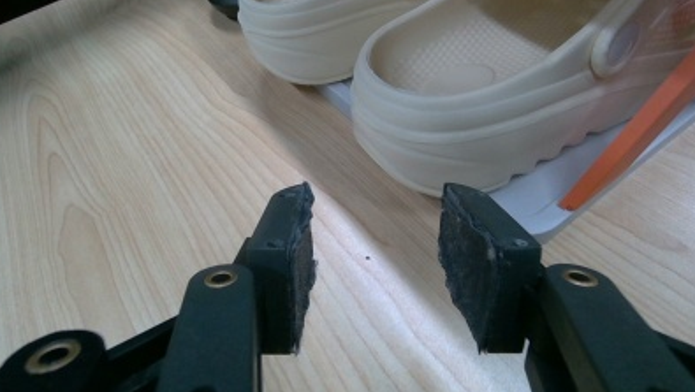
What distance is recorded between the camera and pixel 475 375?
147mm

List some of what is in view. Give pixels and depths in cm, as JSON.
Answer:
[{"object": "beige clogs", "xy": [502, 90], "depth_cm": 14.3}]

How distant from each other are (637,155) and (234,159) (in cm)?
20.8

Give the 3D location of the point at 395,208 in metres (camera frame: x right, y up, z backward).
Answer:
(0.024, -0.006, -0.198)

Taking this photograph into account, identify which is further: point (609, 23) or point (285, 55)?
point (285, 55)

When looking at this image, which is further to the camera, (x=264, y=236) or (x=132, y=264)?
(x=132, y=264)

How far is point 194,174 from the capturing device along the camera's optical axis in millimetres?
232

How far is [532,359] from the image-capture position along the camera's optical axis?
7.2cm

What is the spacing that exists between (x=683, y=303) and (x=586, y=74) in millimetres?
99

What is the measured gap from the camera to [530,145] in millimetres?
162

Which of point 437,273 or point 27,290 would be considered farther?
point 27,290

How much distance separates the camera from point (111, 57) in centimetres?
33.0

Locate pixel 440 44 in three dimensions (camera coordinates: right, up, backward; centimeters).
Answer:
(4.8, 7.7, -19.4)

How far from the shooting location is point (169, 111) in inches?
10.73

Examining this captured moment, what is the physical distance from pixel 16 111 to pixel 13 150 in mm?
50

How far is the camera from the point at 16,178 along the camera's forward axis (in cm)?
25.5

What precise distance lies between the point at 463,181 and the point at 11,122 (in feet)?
1.12

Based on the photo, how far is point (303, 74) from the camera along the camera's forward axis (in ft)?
0.77
